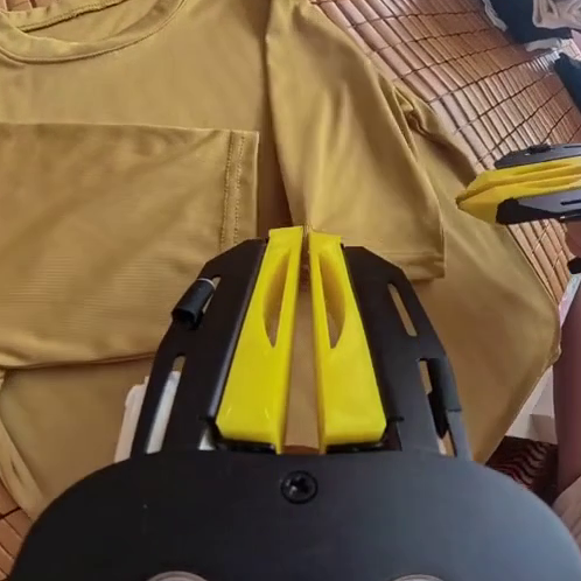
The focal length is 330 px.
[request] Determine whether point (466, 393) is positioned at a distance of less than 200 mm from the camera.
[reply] no
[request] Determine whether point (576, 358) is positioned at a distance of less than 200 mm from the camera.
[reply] no
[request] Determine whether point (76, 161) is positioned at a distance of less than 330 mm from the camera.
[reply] yes
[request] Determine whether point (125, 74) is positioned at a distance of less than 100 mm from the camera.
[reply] no
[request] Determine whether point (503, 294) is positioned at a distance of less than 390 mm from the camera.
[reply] yes
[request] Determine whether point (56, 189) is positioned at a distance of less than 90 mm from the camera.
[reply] no
